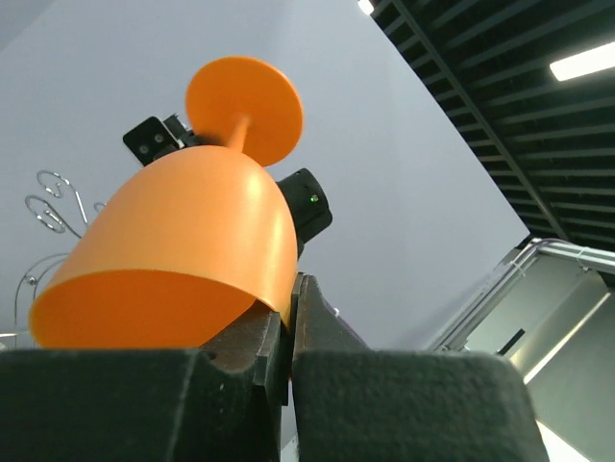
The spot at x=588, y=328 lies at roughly 2764 mm from the camera.
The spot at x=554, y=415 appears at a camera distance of 2539 mm.
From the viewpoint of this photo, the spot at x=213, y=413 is 48 mm away.
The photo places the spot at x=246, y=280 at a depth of 105 mm.
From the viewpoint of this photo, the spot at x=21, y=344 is 710 mm away.
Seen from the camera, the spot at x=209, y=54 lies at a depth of 709 mm.
